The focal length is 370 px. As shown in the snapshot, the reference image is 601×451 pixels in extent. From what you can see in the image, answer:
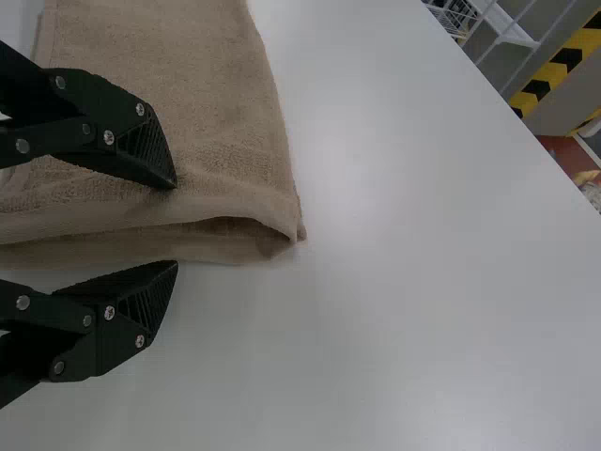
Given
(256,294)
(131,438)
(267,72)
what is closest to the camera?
(131,438)

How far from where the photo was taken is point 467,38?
1.914 m

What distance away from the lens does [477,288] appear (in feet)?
0.951

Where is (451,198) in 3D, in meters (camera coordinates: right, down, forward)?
(0.136, -0.023, 0.343)

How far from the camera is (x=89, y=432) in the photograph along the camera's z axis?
0.160 m

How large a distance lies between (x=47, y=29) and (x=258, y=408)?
1.042 feet

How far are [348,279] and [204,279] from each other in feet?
0.316

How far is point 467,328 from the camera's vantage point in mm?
265

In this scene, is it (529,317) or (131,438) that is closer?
(131,438)

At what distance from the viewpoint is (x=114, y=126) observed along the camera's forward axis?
0.465ft

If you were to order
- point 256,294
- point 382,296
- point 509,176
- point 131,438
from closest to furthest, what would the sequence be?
1. point 131,438
2. point 256,294
3. point 382,296
4. point 509,176

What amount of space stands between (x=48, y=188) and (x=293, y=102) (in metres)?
0.213

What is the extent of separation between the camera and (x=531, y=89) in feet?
6.704

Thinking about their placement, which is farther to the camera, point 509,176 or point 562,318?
point 509,176

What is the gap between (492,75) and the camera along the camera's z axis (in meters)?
2.189

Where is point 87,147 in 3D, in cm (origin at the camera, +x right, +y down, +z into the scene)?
(-7.9, -2.8, 13.3)

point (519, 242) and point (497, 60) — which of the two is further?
point (497, 60)

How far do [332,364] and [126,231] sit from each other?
144 millimetres

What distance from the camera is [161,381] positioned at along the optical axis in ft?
0.594

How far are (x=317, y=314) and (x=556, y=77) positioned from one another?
2.326 m

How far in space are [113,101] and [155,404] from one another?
137mm

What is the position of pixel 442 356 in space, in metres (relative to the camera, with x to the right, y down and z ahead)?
(0.092, 0.089, 0.245)

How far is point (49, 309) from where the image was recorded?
10.6cm
